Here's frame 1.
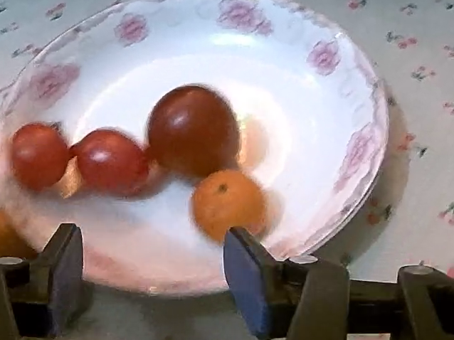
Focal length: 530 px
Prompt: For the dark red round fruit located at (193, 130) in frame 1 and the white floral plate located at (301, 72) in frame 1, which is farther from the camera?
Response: white floral plate

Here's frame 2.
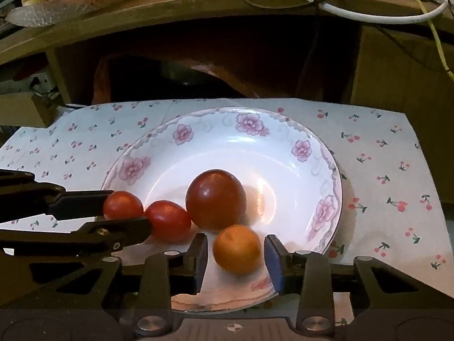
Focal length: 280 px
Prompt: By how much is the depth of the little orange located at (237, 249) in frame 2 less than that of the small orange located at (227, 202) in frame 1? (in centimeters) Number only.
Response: 3.8

